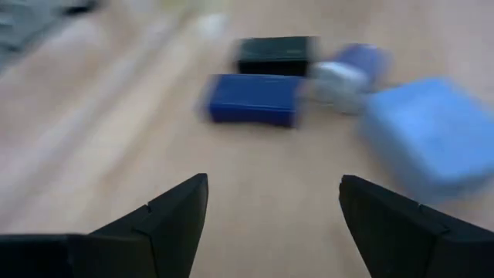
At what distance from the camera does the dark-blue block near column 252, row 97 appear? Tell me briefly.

160 millimetres, roughly.

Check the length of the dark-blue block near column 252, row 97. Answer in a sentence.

It measures roughly 57 millimetres.

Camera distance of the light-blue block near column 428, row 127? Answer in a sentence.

It's about 113 millimetres away.

